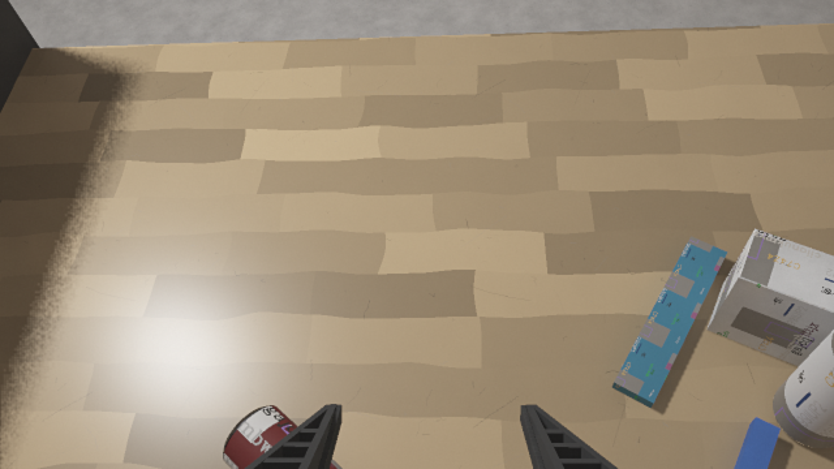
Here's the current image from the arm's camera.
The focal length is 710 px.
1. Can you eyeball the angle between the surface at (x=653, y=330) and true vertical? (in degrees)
about 90 deg
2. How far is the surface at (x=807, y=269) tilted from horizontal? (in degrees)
about 0 deg
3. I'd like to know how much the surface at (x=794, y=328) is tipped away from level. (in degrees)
about 90 deg
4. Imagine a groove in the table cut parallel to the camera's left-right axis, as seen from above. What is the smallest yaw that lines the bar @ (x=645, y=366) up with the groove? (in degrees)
about 57 deg
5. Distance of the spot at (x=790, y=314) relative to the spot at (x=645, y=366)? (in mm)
about 109 millimetres
